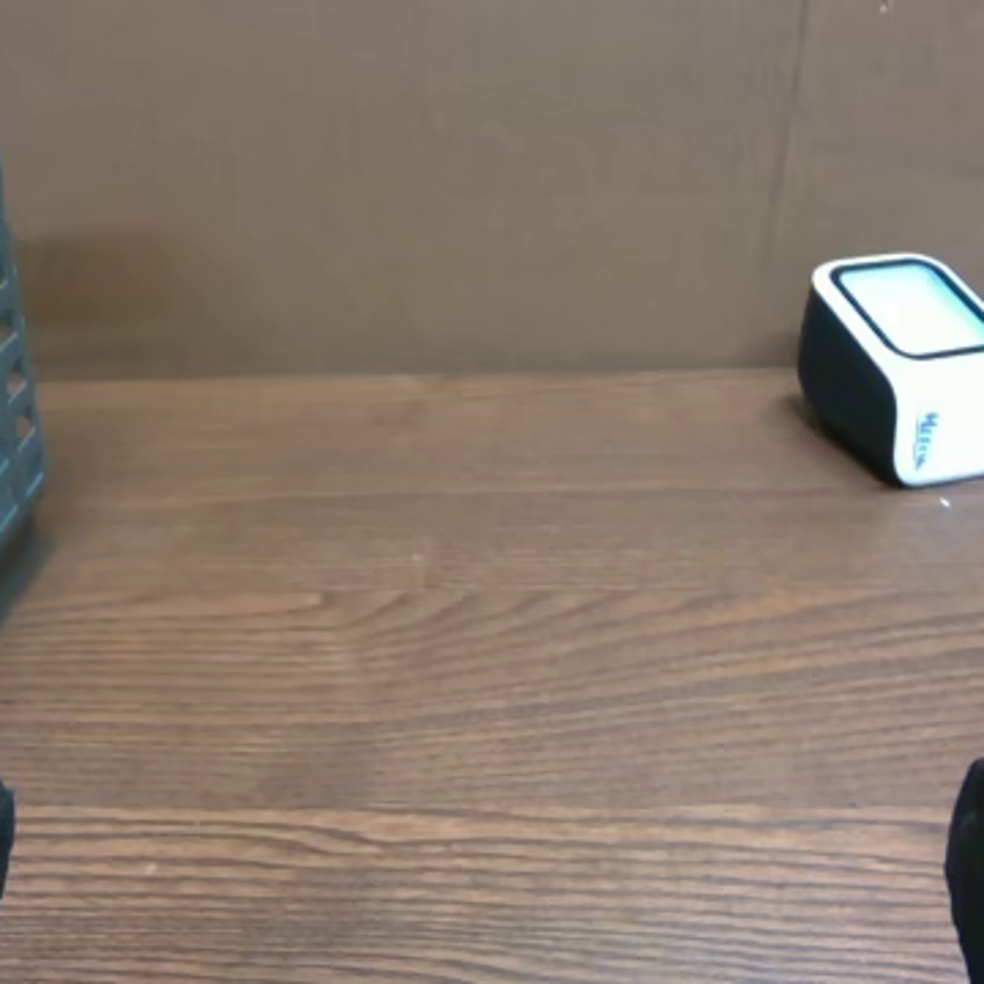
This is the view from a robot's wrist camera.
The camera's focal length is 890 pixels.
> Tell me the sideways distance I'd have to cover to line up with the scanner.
right by 233 mm
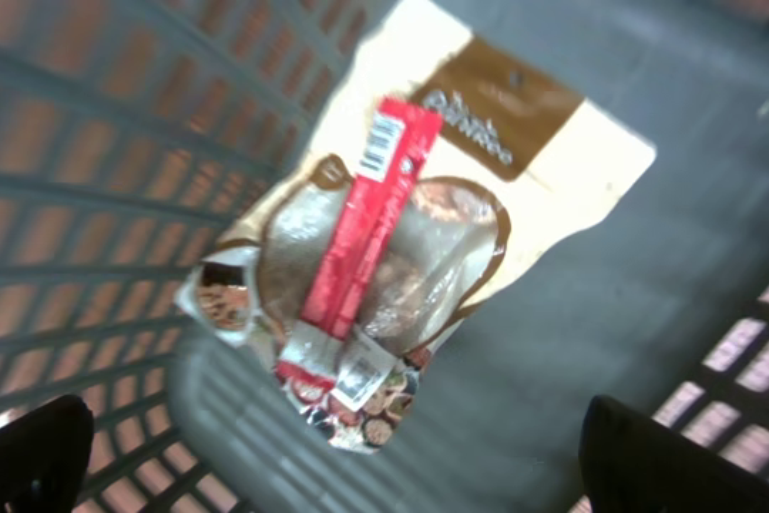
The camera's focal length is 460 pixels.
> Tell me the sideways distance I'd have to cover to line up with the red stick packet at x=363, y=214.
right by 19 mm
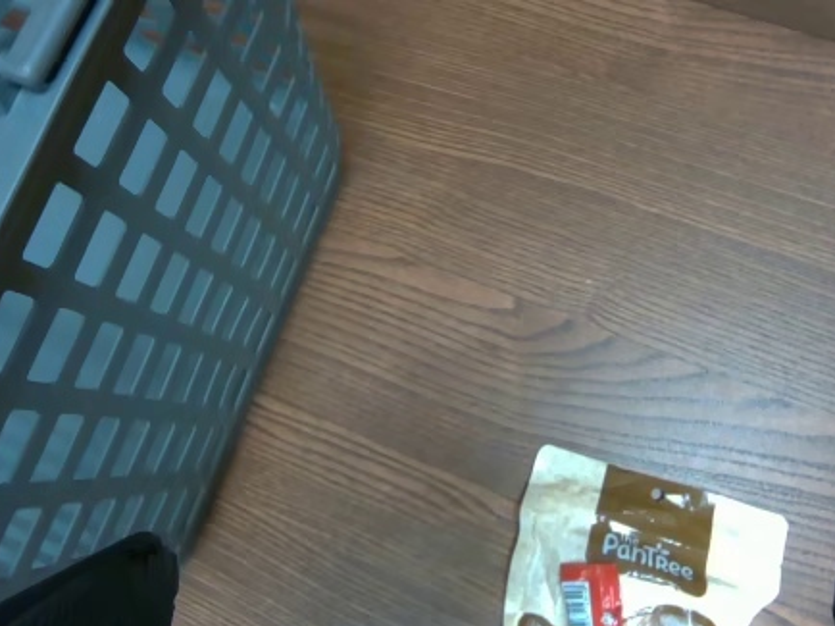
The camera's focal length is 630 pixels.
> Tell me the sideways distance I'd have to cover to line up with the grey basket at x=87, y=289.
left by 139 mm
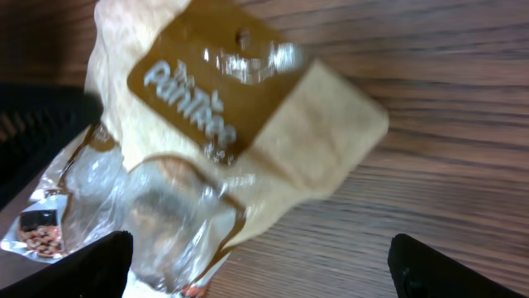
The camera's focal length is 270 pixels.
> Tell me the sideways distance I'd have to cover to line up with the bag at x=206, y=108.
left by 27 mm
